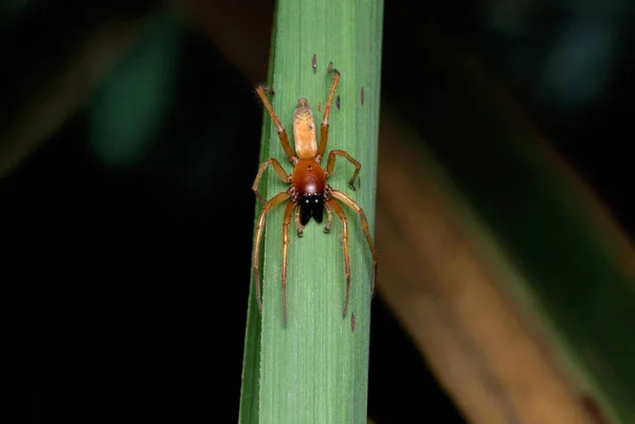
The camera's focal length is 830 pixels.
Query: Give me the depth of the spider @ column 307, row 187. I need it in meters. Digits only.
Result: 0.063
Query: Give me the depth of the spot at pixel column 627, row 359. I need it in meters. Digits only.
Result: 0.059
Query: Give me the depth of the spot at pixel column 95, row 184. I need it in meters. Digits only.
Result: 0.075
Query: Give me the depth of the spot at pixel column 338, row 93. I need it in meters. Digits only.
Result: 0.057
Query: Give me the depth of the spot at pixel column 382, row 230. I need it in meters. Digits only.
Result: 0.067
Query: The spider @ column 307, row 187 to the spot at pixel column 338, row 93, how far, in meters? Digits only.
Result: 0.009
